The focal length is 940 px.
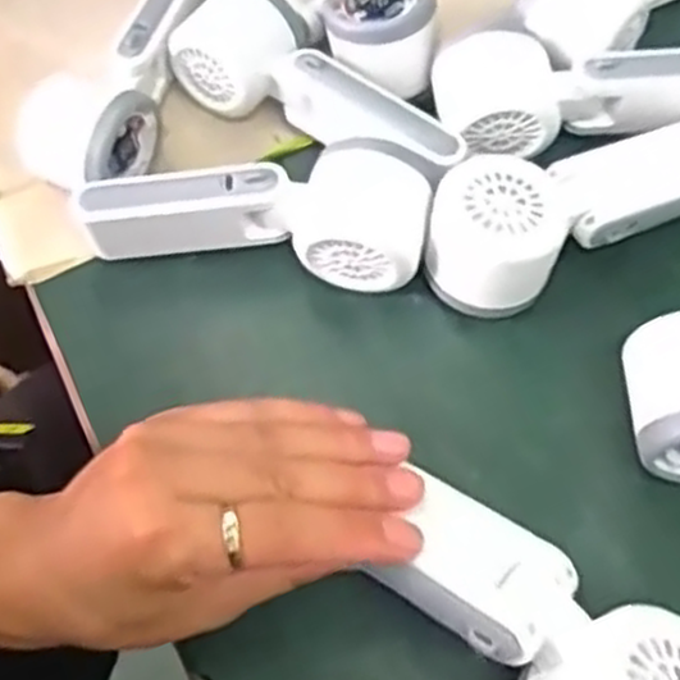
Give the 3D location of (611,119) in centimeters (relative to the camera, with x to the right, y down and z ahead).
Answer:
(13.8, -11.4, 48.3)

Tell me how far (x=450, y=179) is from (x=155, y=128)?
0.166 meters

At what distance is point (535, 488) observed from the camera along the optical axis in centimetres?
41.3

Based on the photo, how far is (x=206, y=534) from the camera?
12.81 inches

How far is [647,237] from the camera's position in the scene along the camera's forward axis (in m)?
0.468

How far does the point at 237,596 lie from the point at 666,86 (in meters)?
0.314

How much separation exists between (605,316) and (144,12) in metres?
0.287

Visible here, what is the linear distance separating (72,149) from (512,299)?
0.240 metres

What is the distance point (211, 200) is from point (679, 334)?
0.210m

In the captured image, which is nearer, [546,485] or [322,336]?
[546,485]

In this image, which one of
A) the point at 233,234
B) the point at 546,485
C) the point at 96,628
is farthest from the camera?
the point at 233,234

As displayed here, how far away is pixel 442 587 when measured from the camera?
13.20 inches

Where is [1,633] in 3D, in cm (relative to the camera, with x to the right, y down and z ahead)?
(-12.9, 10.9, 36.8)

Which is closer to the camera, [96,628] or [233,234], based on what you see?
[96,628]

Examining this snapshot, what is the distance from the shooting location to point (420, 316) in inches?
17.83

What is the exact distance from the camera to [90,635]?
14.17 inches

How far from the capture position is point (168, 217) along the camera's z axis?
44.1cm

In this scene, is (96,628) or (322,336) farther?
(322,336)

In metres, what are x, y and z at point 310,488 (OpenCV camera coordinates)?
(-0.011, 0.050, 0.343)

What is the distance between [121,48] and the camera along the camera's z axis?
1.581 ft

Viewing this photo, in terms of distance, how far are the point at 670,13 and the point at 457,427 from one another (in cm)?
29.0

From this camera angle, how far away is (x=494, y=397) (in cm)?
43.4

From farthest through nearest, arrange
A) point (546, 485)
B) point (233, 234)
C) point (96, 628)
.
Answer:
point (233, 234) → point (546, 485) → point (96, 628)
